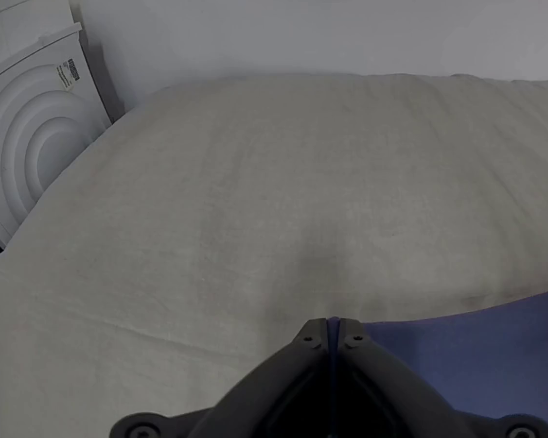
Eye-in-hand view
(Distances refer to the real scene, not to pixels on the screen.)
Straight-line distance, the spot at pixel (97, 125) to the spot at pixel (341, 238): 0.913 m.
Straight-line distance, the spot at pixel (324, 109) to the spot at pixel (199, 143): 0.238 m.
Straight-line distance, the spot at pixel (211, 356) to the spot at pixel (534, 264): 0.318 m.
Comparing how far the spot at pixel (534, 264) and the spot at pixel (324, 109) are from the camera, the nearer is the spot at pixel (534, 264).
